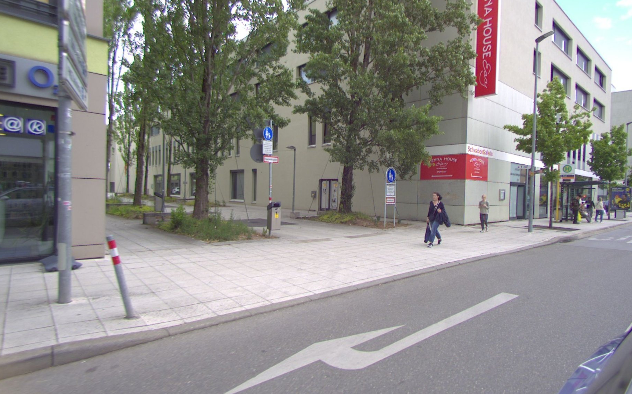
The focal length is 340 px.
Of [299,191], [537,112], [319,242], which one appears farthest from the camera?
[299,191]

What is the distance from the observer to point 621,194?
2803 cm

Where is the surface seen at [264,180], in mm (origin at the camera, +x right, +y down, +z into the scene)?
(-4517, -1403, 29842)

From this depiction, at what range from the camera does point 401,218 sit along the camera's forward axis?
18542mm

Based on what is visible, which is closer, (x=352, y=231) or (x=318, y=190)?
(x=352, y=231)

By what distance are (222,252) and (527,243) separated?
990 centimetres

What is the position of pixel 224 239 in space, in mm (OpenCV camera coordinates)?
(-2615, 1186, 9857)

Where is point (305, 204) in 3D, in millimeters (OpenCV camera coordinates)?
(-783, 505, 25616)

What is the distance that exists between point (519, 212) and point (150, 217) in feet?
67.6

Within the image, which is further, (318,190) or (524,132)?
(318,190)

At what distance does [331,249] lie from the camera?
911 cm

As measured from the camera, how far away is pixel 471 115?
1665 cm

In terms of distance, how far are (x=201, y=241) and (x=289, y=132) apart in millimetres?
18879

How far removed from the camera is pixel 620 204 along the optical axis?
92.0 feet

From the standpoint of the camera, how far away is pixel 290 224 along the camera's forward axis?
15.6 m

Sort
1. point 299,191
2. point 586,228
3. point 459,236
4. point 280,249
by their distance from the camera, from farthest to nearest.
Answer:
point 299,191 → point 586,228 → point 459,236 → point 280,249

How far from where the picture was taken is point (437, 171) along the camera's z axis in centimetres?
1774

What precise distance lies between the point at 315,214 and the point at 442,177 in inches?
307

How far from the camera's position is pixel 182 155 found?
11.4 metres

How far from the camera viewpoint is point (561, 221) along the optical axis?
1982cm

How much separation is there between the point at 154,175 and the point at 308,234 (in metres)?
48.3

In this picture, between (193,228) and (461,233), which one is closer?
(193,228)

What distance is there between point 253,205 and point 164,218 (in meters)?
16.7
